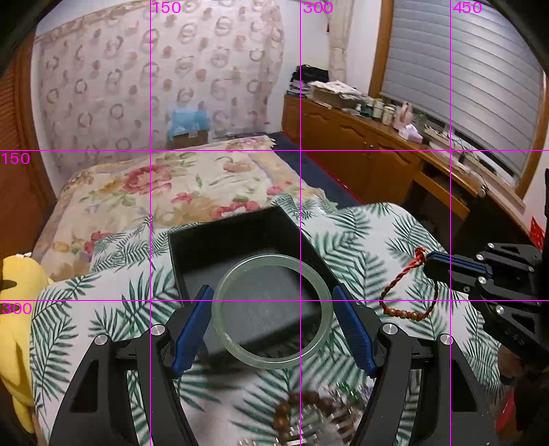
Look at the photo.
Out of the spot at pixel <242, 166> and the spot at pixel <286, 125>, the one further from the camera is the spot at pixel <286, 125>.
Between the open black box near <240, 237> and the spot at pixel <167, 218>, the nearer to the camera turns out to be the open black box near <240, 237>.
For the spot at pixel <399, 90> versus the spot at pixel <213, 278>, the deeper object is the spot at pixel <399, 90>.
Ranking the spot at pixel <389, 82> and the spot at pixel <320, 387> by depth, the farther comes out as the spot at pixel <389, 82>.
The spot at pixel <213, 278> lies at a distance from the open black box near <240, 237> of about 2.2 inches.
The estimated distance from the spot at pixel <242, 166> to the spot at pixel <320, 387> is 39.4 inches.
